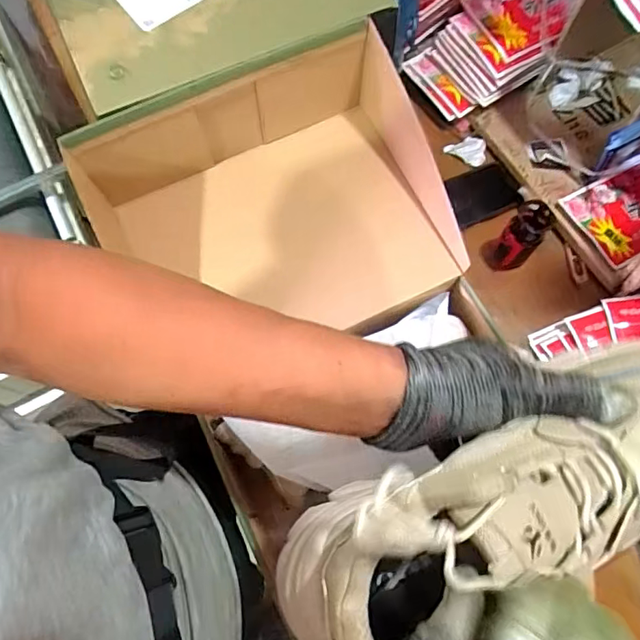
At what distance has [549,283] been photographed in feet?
2.352

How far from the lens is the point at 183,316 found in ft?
0.971

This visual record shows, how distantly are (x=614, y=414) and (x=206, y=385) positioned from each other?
229 millimetres

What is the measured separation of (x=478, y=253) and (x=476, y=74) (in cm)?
25.3

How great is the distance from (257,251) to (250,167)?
0.098 m

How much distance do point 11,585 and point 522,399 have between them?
272mm

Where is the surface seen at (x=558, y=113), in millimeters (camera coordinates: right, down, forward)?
(346, -299, 763)

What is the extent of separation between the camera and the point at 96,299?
286mm

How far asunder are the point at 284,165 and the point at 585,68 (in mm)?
472

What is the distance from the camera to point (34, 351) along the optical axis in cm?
29.4

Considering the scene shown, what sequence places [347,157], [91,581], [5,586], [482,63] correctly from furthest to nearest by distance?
1. [482,63]
2. [347,157]
3. [91,581]
4. [5,586]

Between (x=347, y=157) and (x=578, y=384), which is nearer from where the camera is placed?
(x=578, y=384)

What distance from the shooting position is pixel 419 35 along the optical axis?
0.769m

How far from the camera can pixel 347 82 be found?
22.94 inches

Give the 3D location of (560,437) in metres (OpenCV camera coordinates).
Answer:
(0.129, 0.063, 0.284)

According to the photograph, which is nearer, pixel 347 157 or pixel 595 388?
pixel 595 388

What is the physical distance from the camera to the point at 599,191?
28.07 inches

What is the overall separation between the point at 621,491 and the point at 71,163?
53.1cm

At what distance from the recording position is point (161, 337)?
29.5 centimetres

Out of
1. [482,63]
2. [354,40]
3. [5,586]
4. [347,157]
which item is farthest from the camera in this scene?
[482,63]

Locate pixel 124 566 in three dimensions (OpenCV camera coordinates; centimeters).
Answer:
(-11.5, 14.5, 31.0)

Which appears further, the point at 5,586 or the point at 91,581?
the point at 91,581

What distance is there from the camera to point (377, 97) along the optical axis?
603 millimetres
